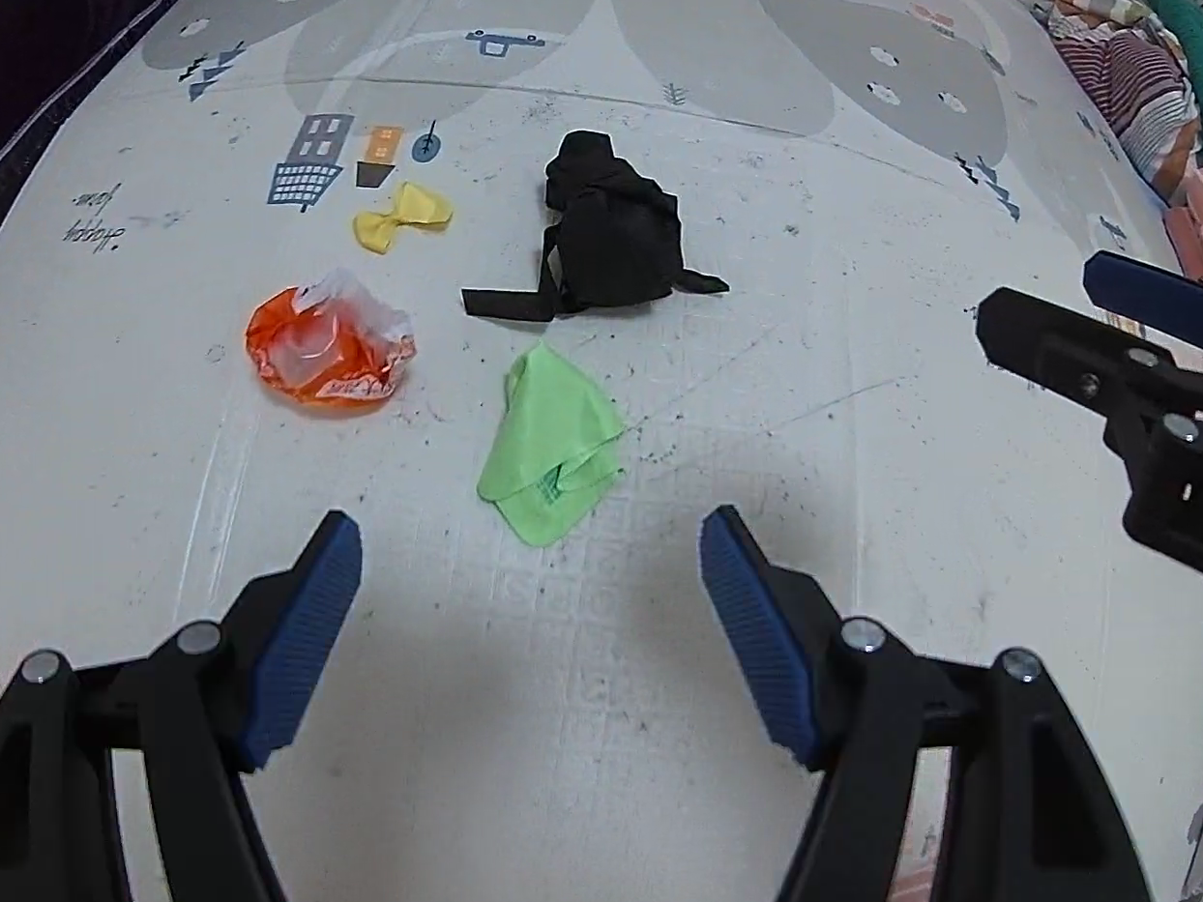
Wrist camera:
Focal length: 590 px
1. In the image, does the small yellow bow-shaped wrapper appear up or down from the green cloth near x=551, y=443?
up
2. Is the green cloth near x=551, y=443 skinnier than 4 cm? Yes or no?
no
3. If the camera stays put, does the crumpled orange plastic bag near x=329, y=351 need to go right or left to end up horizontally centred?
right
